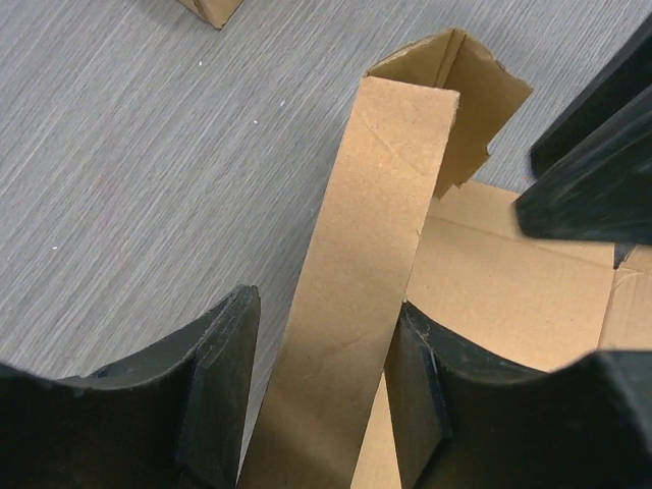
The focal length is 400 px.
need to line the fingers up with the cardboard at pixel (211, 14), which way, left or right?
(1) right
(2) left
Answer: 2
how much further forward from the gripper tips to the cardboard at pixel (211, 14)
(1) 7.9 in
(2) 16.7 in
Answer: 1
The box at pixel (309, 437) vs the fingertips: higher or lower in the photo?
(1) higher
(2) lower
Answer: 2
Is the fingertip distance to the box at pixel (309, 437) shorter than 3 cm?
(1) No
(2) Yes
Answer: 1
